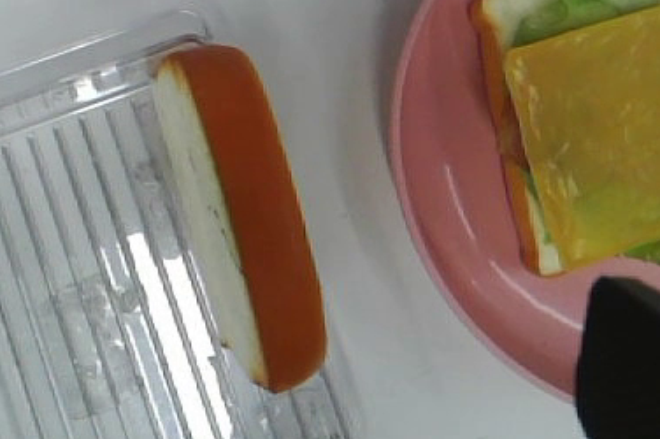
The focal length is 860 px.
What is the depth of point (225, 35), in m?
0.352
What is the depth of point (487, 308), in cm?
33.3
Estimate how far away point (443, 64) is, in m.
0.341
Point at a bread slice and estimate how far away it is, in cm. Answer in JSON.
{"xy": [229, 164], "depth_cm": 21.5}
